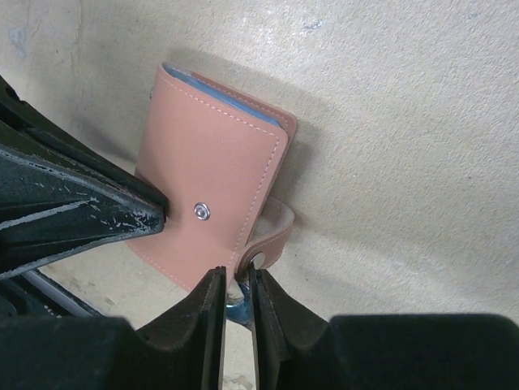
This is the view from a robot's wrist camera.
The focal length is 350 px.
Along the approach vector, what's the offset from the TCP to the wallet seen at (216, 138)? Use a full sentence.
The wallet seen at (216, 138) lies ahead of the gripper tips, along the gripper axis, by 46 millimeters.
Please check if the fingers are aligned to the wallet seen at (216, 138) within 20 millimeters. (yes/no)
no
